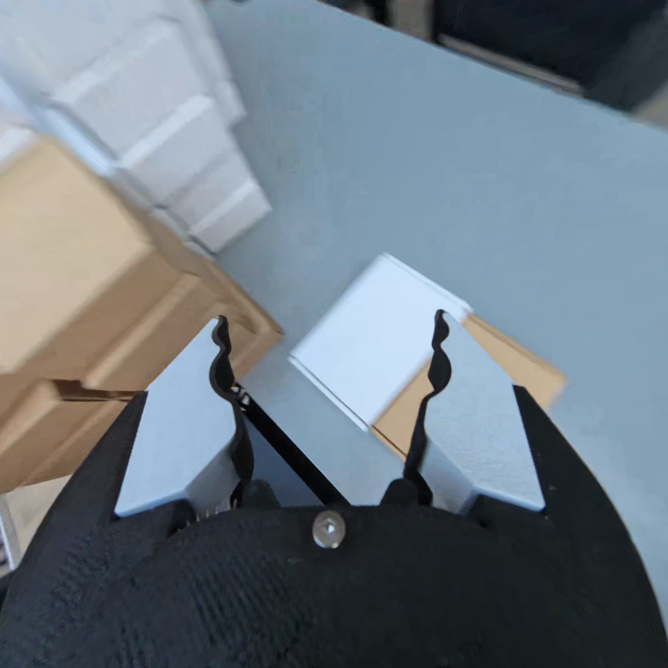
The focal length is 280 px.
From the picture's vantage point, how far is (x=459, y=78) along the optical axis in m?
0.42

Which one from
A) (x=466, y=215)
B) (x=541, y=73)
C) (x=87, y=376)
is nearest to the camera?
(x=87, y=376)

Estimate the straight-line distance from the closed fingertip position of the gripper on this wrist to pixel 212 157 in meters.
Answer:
0.27

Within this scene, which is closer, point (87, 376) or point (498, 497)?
point (498, 497)

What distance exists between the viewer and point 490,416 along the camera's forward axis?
76mm

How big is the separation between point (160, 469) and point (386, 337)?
23.8 cm

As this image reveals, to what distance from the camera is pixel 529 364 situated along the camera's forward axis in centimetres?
26.0

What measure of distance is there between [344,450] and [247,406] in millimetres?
131

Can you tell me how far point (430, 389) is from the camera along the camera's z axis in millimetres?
269

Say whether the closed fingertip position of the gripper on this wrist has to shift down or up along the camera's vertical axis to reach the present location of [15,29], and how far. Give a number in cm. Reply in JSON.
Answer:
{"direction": "up", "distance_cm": 17.7}

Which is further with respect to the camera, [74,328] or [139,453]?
[74,328]

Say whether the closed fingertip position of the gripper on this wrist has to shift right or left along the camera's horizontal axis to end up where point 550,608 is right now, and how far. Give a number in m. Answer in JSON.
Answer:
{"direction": "right", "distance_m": 0.034}

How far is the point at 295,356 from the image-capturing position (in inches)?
11.50

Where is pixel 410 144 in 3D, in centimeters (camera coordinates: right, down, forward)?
(11.0, -27.0, 40.1)

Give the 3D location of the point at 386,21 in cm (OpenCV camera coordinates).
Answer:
(12.2, -73.0, 65.3)

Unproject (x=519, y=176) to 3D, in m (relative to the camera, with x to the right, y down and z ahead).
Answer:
(0.237, -0.200, 0.357)

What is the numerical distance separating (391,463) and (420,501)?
4.6cm

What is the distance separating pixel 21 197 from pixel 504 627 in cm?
31.2

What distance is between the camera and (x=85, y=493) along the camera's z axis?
59 millimetres

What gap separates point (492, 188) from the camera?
0.36 metres

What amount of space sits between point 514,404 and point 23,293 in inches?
9.98

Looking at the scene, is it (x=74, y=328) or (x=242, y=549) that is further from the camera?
(x=74, y=328)

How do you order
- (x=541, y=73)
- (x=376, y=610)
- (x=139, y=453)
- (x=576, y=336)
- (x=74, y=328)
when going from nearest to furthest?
(x=376, y=610), (x=139, y=453), (x=74, y=328), (x=576, y=336), (x=541, y=73)

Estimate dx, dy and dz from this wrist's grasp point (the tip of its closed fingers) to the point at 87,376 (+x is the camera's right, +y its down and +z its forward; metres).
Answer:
(-0.168, 0.043, 0.040)

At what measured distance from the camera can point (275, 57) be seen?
0.51 m

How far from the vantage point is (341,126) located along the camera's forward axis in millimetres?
433

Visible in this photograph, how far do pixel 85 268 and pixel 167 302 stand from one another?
4.7 cm
